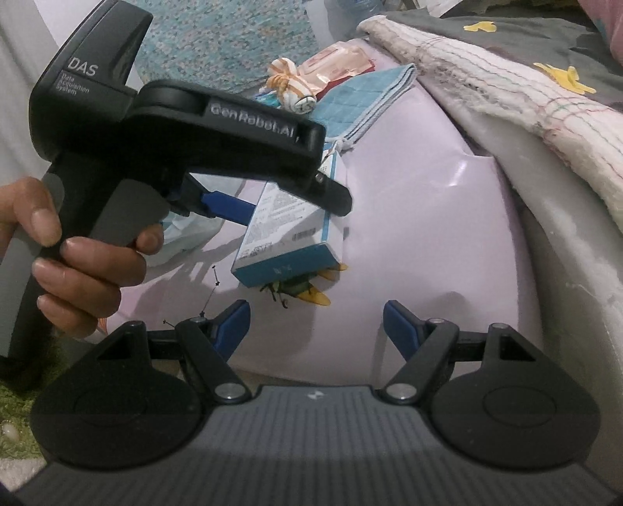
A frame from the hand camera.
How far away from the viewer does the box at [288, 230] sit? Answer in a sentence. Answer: Along the camera's viewing axis, the box at [288, 230] is 17.6 cm out.
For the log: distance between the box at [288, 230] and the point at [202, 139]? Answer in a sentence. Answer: Going straight from the box at [288, 230] to the point at [202, 139] covers 8.4 cm.
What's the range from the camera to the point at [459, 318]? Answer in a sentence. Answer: The distance from the camera to the point at [459, 318] is 14.6 cm.
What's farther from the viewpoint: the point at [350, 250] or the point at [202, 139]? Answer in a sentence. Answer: Of the point at [350, 250] and the point at [202, 139], the camera is farther from the point at [350, 250].
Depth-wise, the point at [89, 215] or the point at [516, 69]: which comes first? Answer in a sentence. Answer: In this photo, of the point at [89, 215] and the point at [516, 69], the one closer to the camera is the point at [89, 215].
